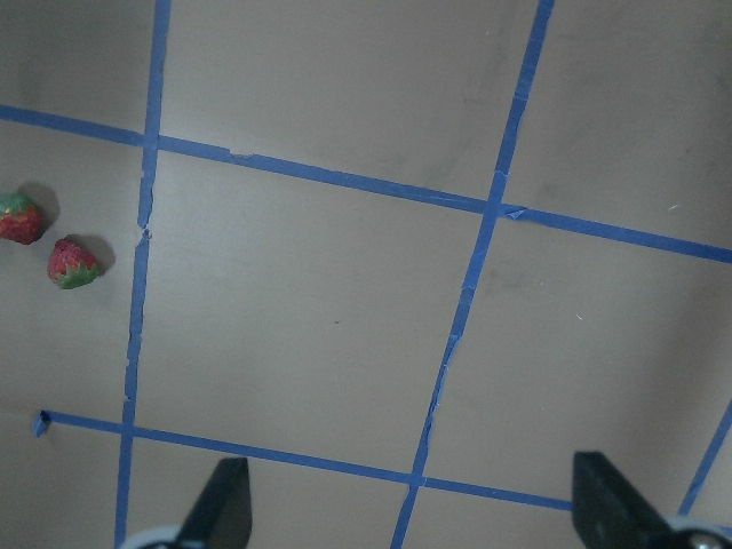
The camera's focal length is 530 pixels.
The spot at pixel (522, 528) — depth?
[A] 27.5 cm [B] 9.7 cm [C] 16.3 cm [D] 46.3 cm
[D]
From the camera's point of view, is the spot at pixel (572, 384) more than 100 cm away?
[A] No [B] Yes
[A]
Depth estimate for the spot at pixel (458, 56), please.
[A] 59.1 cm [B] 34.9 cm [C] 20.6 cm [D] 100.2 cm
[B]
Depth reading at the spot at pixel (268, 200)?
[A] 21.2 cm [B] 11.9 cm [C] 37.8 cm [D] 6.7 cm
[C]
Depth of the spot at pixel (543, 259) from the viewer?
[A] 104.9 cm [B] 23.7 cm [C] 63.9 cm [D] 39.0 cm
[D]
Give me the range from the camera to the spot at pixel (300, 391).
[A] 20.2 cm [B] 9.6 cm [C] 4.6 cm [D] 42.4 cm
[D]
